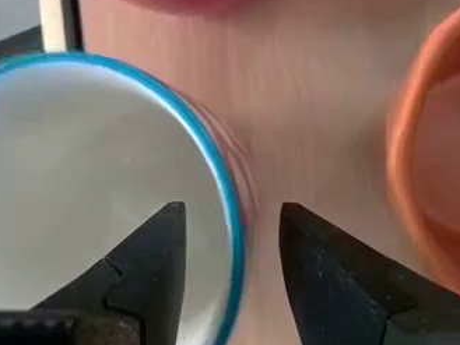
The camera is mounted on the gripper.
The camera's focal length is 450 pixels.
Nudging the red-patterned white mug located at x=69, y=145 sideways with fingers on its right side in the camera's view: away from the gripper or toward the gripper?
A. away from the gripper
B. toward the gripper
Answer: A. away from the gripper
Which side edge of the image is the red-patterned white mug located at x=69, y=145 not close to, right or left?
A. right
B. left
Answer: A. right
